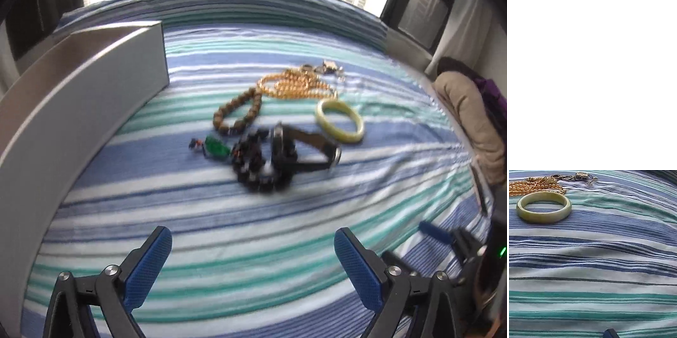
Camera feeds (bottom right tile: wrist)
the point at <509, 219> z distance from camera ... 183 millimeters
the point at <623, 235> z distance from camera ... 202 millimeters
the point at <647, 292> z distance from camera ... 147 millimeters
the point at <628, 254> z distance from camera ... 179 millimeters
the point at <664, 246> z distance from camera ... 210 millimeters
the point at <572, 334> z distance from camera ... 104 millimeters
